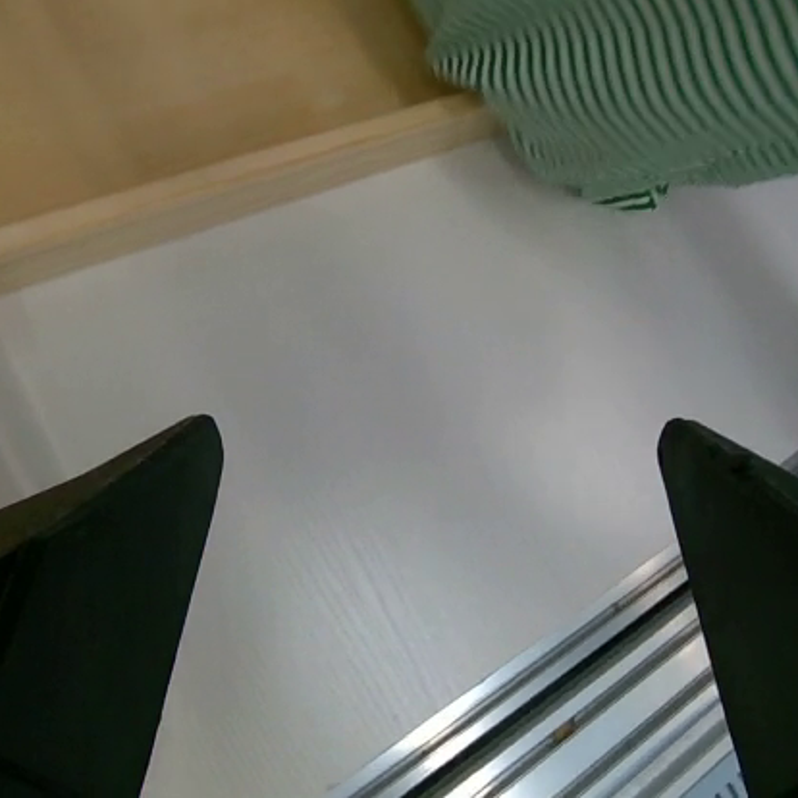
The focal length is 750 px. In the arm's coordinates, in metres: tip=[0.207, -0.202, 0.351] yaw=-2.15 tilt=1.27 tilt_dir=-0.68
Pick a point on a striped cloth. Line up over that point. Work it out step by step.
Striped cloth: at (665, 31)
Where the gripper would land: (285, 576)
Error right in the picture ≈ 0.152 m
Error up in the picture ≈ 0.263 m
Picture right, in the arm's axes = (cos(yaw), sin(yaw)) = (cos(-2.15), sin(-2.15)) = (-0.547, -0.837)
Picture up, in the arm's axes = (-sin(yaw), cos(yaw)) = (0.837, -0.547)
Move = error right * picture right + error up * picture up = 0.152 * (-0.547, -0.837) + 0.263 * (0.837, -0.547) = (0.137, -0.271) m
Target = tip + move = (0.207, -0.202) + (0.137, -0.271) = (0.344, -0.473) m
Length of the move = sqrt(0.137^2 + (-0.271)^2) = 0.304 m
Lined up before the move (within 0.02 m)? 0.304 >= 0.02, so no
